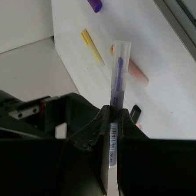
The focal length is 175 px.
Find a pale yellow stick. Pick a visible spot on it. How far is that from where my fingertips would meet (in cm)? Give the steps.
Where the fingertips would meet: pixel (115, 111), depth: about 14.9 cm
Pale yellow stick: pixel (92, 47), depth: about 48.0 cm
Ahead = object depth - fingertip depth = 48.0 - 14.9 = 33.1 cm
Right of the fingertips: about -7.8 cm
Down from the fingertips: about -13.9 cm
Total distance = sqrt(ahead^2 + right^2 + down^2) = sqrt(33.1^2 + (-7.8)^2 + (-13.9)^2) = 36.7 cm
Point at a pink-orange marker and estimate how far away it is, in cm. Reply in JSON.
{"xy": [134, 70], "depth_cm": 35.1}
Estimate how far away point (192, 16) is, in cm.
21.3
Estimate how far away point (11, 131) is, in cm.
16.1
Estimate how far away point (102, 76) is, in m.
0.53
